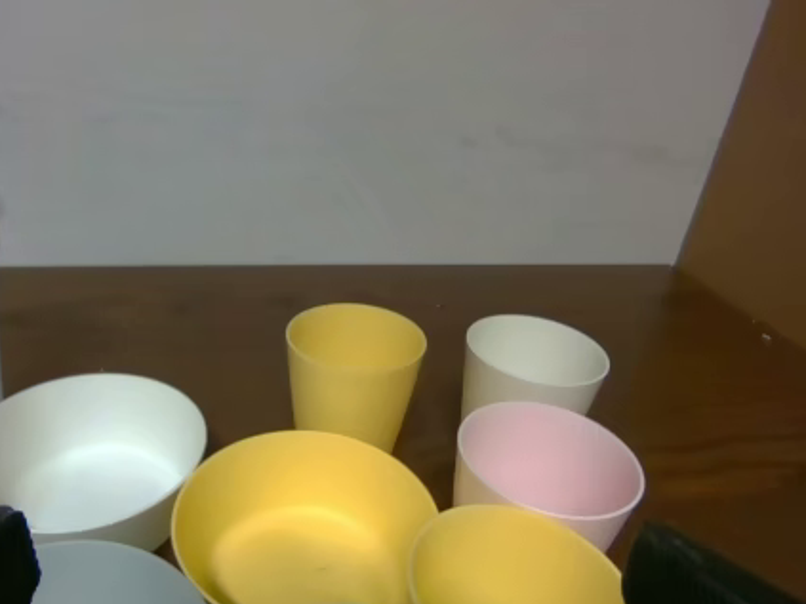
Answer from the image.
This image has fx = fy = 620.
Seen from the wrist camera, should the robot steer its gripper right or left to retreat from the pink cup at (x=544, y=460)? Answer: left
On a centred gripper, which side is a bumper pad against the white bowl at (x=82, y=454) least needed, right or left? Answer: right
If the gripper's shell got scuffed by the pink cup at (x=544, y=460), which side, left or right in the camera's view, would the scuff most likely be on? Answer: right
